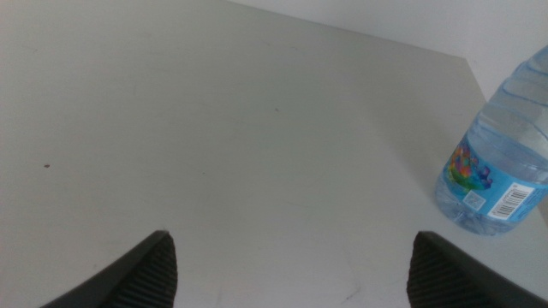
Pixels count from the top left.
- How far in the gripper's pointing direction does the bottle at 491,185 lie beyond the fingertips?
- 4.9 inches in the pointing direction.
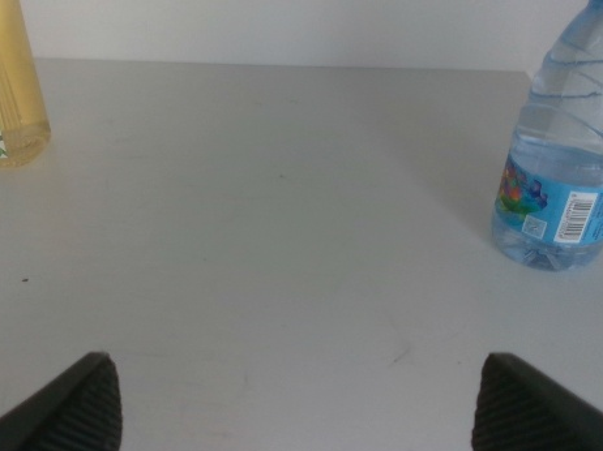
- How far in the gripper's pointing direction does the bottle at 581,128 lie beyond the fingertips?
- 7.7 inches in the pointing direction.
